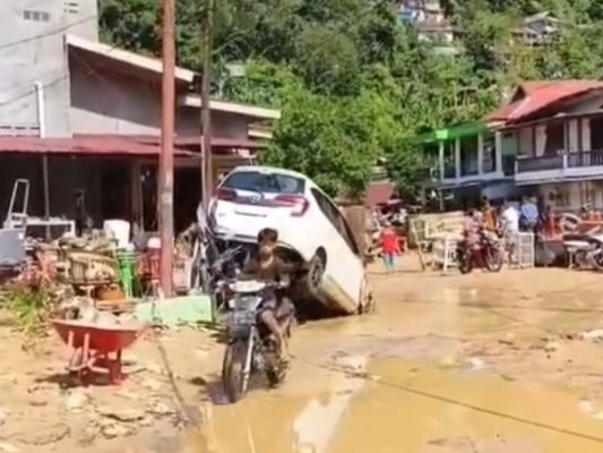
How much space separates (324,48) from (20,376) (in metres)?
48.6

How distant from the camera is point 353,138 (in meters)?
32.4

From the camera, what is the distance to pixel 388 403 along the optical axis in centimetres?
892

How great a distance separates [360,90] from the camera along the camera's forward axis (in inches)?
2212

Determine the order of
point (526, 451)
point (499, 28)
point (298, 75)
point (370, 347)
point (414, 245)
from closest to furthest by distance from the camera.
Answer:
1. point (526, 451)
2. point (370, 347)
3. point (414, 245)
4. point (298, 75)
5. point (499, 28)

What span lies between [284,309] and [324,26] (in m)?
53.0

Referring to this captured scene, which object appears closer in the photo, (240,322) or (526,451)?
(526,451)

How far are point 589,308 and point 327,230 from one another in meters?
4.68

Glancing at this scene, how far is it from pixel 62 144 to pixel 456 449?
12.0 meters

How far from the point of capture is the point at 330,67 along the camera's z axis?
5663 centimetres

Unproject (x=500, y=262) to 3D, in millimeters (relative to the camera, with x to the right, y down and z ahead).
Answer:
(4915, 880, 24401)

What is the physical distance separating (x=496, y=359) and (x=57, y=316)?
5261 mm

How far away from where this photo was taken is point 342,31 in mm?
57294

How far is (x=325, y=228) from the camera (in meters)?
14.0

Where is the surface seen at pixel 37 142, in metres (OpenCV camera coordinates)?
(-4.69, -1.50, 17.55)

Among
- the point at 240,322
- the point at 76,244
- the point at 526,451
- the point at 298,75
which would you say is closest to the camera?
the point at 526,451

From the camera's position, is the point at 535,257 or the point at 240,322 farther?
the point at 535,257

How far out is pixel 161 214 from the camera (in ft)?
47.6

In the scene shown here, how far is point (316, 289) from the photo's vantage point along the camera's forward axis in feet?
46.7

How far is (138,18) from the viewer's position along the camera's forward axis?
45212 mm

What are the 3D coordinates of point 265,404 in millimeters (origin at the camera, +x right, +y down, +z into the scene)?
(-327, 1611, 8928)

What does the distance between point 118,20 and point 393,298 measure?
31.1 meters

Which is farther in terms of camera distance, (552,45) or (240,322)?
(552,45)
